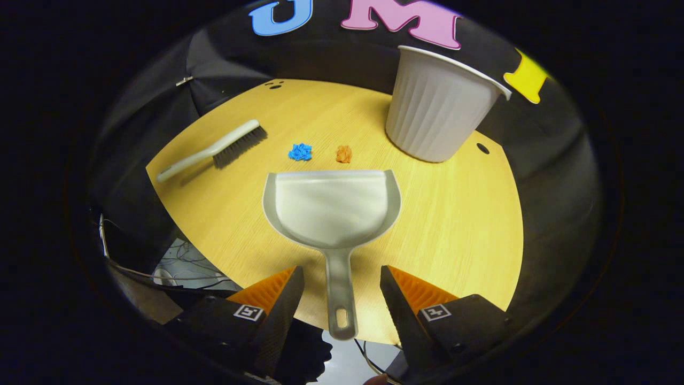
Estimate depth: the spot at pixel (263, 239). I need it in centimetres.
23
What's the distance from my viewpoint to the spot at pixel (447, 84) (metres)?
0.16
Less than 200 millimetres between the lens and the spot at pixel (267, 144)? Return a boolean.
False
